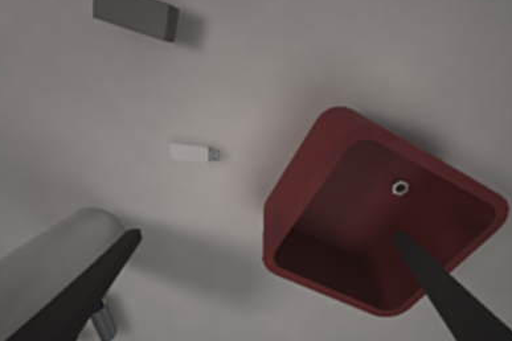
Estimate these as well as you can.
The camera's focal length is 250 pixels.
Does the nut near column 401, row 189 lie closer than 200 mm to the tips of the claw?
Yes
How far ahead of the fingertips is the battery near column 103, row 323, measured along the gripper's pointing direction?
62 mm
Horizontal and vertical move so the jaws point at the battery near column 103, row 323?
144 mm left; 153 mm down
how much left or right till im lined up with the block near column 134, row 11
67 mm left
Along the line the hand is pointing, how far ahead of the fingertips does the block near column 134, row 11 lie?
63 mm
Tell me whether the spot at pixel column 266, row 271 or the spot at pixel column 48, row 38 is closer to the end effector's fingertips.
The spot at pixel column 266, row 271
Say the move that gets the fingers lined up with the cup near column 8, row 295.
118 mm left; 34 mm down
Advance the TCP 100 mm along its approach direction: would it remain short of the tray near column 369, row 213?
No
